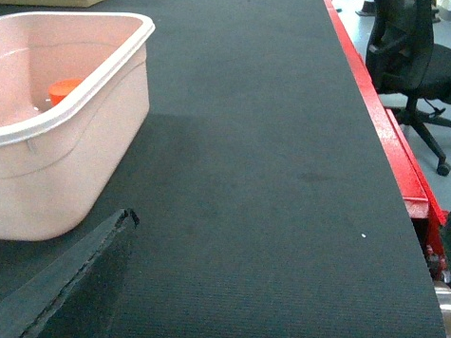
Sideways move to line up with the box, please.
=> left: 17 cm
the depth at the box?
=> 29 cm
